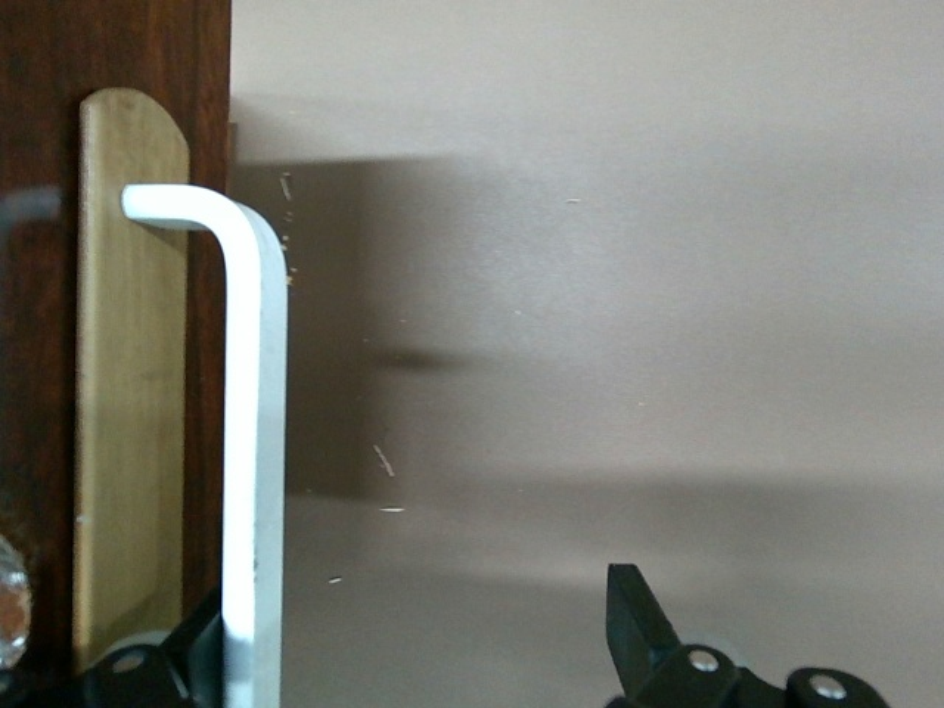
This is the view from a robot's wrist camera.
- Estimate the straight-line distance from the gripper tips to the handle near (257,301).
- 97 millimetres
